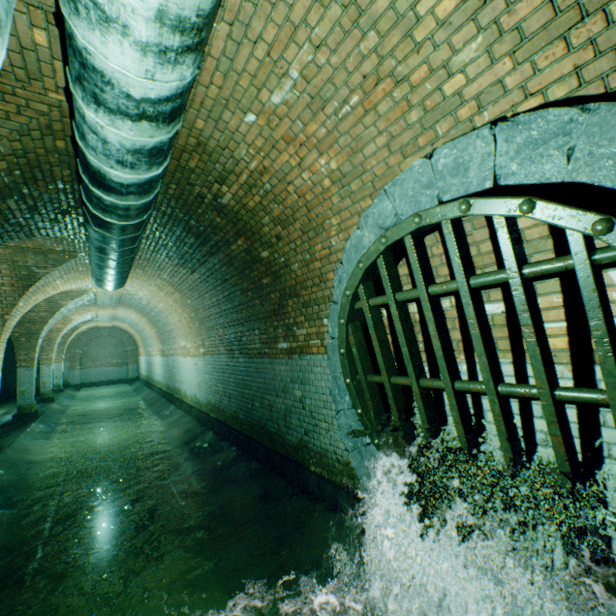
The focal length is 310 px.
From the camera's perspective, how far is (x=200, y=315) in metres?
8.69

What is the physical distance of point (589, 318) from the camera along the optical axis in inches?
60.0

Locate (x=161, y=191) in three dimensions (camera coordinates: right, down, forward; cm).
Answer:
(-212, -168, 448)

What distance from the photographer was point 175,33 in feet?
4.40

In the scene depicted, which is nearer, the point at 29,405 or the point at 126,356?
the point at 29,405

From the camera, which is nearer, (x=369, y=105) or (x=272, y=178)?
(x=369, y=105)

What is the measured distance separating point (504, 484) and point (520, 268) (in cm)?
151

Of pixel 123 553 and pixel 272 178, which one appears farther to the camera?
pixel 123 553

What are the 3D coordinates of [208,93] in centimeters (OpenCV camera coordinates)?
(-90, -194, 280)

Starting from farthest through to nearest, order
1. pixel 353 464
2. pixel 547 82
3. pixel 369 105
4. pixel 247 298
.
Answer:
pixel 247 298
pixel 353 464
pixel 369 105
pixel 547 82

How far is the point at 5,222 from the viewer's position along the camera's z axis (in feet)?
14.0

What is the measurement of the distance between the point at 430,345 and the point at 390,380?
19.2 inches

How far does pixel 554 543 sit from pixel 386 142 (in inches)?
123

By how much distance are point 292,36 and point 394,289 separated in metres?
1.98

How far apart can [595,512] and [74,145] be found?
17.6ft

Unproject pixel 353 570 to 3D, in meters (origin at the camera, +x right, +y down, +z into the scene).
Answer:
(0.44, 2.54, 2.99)

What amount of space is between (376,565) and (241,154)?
172 inches

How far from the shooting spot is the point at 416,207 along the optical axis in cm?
242

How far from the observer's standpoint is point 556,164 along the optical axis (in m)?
1.70

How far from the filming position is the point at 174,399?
484 inches

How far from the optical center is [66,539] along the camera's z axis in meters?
4.39

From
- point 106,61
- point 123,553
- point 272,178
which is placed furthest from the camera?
point 123,553

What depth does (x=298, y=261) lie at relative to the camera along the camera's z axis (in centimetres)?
424
